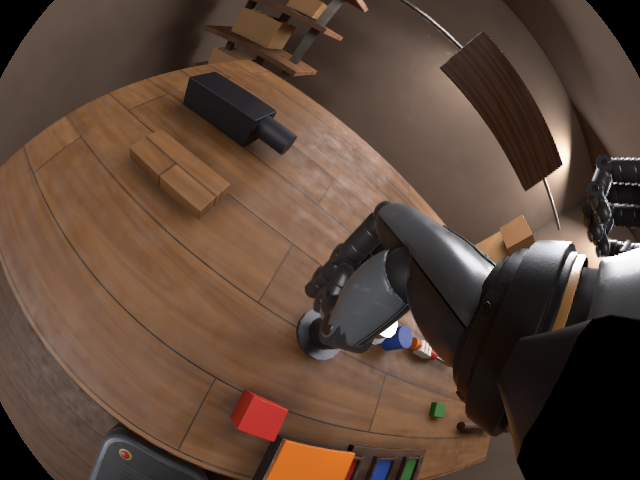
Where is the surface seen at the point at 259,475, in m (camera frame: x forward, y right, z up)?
(0.157, -0.082, -0.318)

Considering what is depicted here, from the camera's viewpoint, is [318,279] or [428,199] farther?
[428,199]

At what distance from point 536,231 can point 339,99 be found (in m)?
2.717

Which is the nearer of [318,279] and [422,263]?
[422,263]

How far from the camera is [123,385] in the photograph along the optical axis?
0.466 feet

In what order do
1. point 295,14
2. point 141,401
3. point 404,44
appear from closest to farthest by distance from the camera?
point 141,401
point 295,14
point 404,44

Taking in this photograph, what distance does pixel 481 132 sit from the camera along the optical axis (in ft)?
4.607

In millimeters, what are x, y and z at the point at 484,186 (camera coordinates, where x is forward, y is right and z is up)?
(1721, 1688, 549)

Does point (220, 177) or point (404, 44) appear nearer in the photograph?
point (220, 177)

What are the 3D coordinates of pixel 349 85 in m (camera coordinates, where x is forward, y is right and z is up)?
(1.594, 0.267, 1.396)

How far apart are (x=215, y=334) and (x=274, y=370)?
9.9 cm

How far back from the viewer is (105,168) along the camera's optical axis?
229 mm

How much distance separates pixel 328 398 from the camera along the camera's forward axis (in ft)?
0.942

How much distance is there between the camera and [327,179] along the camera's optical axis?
0.547 m

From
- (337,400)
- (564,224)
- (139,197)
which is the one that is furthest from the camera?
(564,224)

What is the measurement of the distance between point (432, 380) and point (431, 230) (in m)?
0.571

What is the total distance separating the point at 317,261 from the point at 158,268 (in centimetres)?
27.6

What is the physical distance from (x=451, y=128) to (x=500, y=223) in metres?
1.265

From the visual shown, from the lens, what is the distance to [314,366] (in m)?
0.305

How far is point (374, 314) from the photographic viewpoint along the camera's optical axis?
0.085 m

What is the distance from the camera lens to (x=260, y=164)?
1.441ft

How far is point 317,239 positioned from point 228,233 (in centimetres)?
17.7

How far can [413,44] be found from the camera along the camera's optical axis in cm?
113.3
